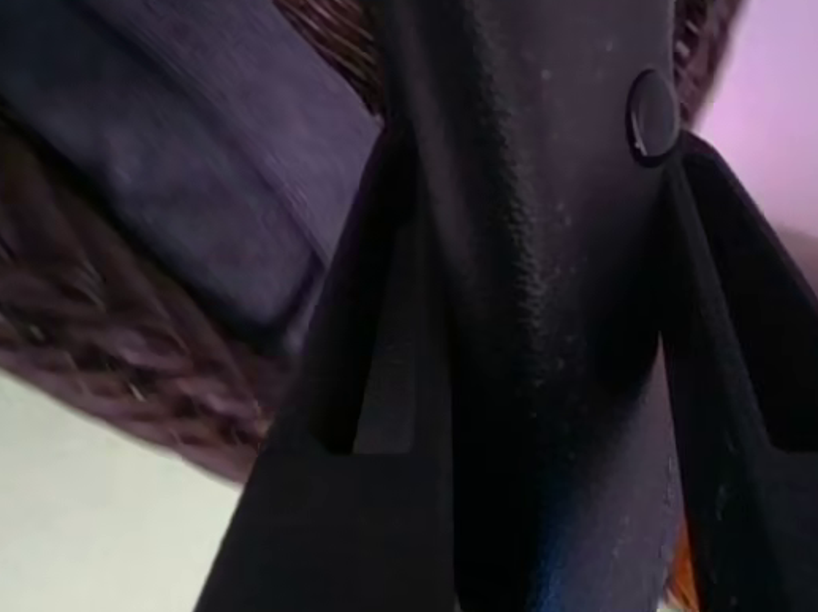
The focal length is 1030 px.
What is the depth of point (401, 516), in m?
0.08
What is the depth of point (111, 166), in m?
0.23
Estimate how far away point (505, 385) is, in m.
0.10
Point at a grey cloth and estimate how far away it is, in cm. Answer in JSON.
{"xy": [125, 37], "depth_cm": 21.6}
